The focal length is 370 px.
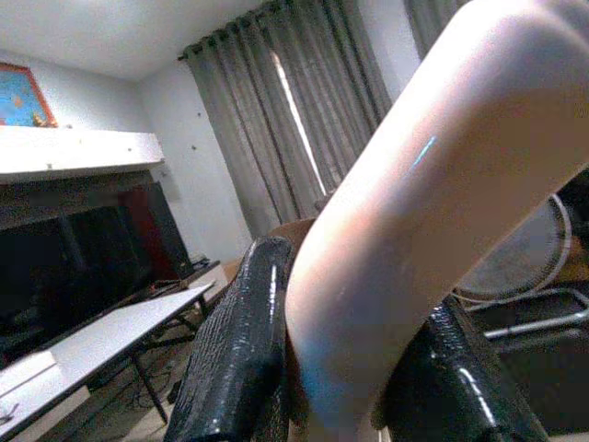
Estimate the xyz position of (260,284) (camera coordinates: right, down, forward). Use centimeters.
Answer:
(-0.6, 1.2, 6.5)

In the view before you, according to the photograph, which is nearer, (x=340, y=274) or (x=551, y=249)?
(x=340, y=274)

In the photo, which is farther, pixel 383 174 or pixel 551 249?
pixel 551 249

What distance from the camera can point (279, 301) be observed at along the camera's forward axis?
6.4 centimetres

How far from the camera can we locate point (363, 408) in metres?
0.063

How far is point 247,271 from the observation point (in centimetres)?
7.0

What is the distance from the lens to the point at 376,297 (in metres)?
0.056

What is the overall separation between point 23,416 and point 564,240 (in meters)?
1.423

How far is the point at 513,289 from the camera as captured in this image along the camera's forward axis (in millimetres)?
1000

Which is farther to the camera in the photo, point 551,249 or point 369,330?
point 551,249

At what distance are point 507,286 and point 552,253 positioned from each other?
0.141 metres

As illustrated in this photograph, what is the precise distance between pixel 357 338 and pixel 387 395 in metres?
0.017

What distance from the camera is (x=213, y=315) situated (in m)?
0.064

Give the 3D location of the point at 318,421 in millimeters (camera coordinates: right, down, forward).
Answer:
(4, 35, 63)

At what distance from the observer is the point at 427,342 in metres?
0.061

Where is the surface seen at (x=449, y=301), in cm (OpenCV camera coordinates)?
(2.8, 1.5, 6.7)

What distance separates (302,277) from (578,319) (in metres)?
1.169

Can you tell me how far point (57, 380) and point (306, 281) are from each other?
1.235m

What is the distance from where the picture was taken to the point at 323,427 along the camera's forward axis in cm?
6.3

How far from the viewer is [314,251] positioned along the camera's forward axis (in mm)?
61

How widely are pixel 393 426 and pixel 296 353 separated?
1.05 inches
